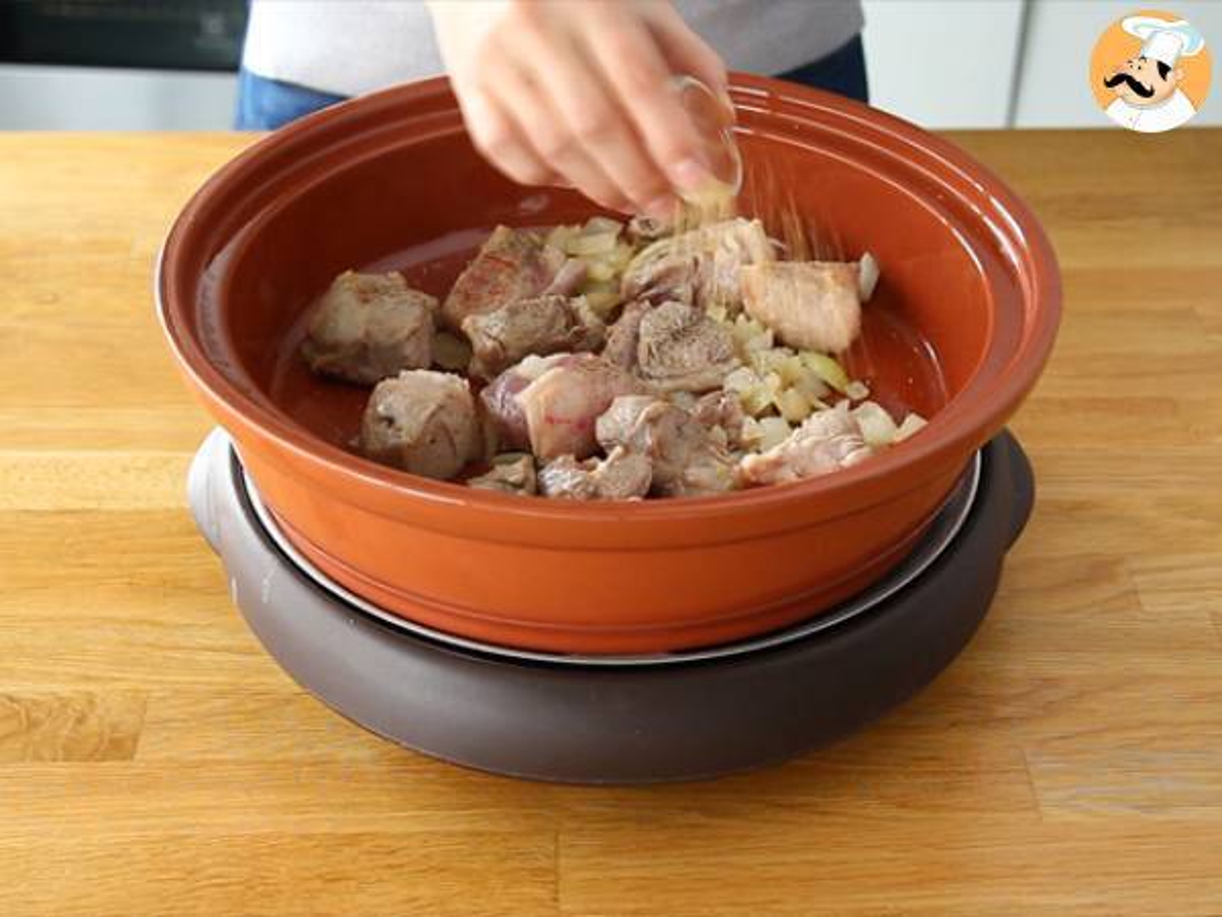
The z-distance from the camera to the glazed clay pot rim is 80.0cm.
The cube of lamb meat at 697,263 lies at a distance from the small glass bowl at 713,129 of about 18.6cm.
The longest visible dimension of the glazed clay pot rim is 30.4cm.
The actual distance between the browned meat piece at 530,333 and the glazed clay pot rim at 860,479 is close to 21.4cm.
